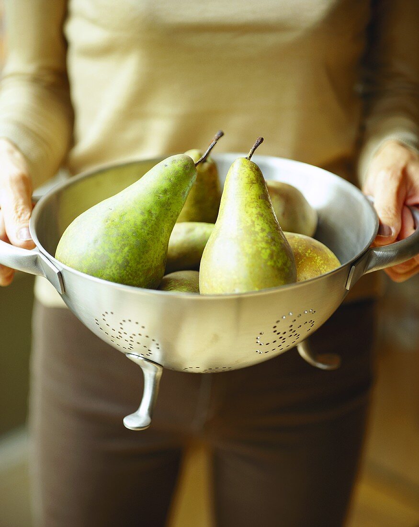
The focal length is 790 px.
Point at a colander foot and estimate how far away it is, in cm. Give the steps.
Pixel: (147, 394)
Endpoints: (140, 429), (150, 360)
Span in the image = √((150 - 140)² + (429 - 360)²) = 70 px
Physical span ≈ 4.6 cm
Depth = focal length · physical span / span in the image = 790 · 4.6 / 70 = 51.9 cm
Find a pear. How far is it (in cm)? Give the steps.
Pixel: (131, 226)
Endpoints: (84, 272), (215, 143)
Span in the image = √((215 - 84)² + (272 - 143)²) = 184 px
Physical span ≈ 12.2 cm
Depth = focal length · physical span / span in the image = 790 · 12.2 / 184 = 52.4 cm
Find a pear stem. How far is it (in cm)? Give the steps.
Pixel: (210, 147)
Endpoints: (197, 166), (221, 130)
Span in the image = √((221 - 197)² + (166 - 130)²) = 43 px
Physical span ≈ 3.2 cm
Depth = focal length · physical span / span in the image = 790 · 3.2 / 43 = 58.8 cm
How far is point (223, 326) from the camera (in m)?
0.476
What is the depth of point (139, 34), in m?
0.678
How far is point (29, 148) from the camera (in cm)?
67.2
